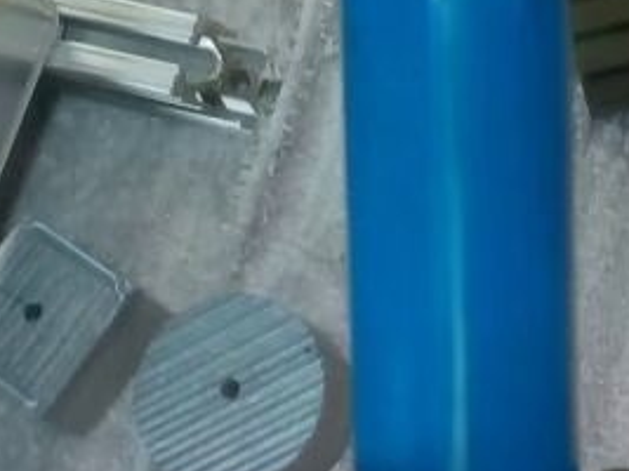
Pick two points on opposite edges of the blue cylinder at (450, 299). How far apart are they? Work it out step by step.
Real size ≈ 1.5 cm
Edges: (349, 302), (570, 297)
Size in the image = sqrt((570 - 349)^2 + (302 - 297)^2) = 221 px
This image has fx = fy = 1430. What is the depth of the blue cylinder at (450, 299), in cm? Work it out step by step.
Distance = focal length * real size / size in the image = 1430 * 1.5 / 221 = 9.7 cm
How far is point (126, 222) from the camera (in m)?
0.40
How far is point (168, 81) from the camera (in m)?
0.39
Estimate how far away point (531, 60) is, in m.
0.09
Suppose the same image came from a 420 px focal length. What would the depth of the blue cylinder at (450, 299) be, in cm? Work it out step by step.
Distance = focal length * real size / size in the image = 420 * 1.5 / 221 = 2.9 cm
